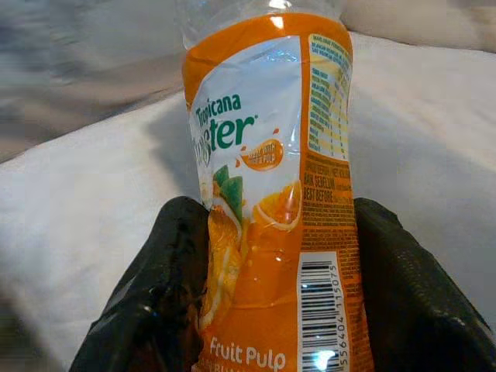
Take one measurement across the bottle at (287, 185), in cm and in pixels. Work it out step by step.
Physical size: about 4.1 cm
Endpoints: (199, 189), (350, 183)
Apparent size = sqrt((350 - 199)^2 + (189 - 183)^2) = 151 px
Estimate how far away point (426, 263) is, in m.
0.067
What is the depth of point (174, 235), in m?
0.073
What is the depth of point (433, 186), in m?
0.187
